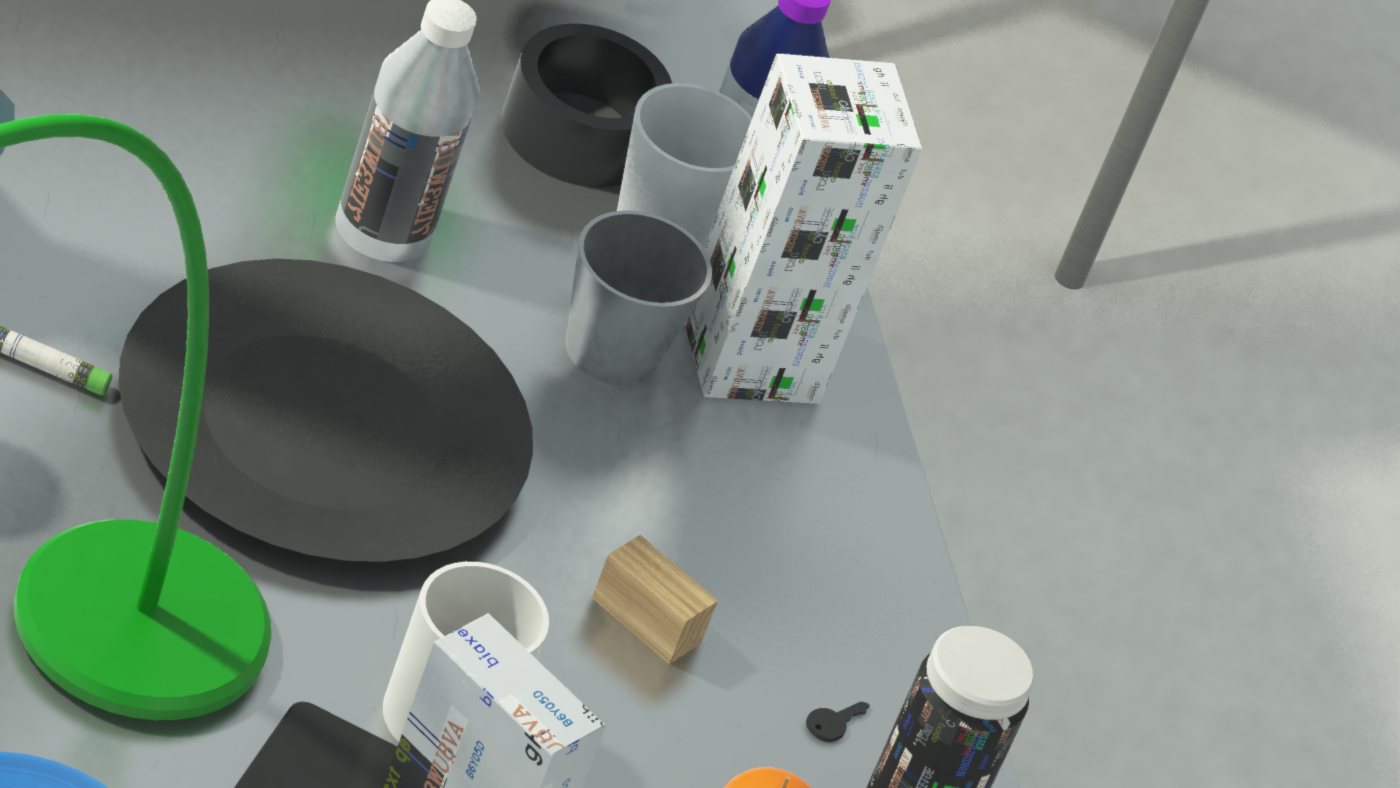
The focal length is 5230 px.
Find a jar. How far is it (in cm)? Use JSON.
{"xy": [958, 713], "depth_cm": 279.3}
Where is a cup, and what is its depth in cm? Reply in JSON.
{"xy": [632, 294], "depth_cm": 312.8}
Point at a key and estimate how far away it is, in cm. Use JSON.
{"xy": [833, 721], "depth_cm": 294.6}
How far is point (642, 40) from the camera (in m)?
3.342
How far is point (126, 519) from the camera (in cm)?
289.1
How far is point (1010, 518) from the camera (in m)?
4.363
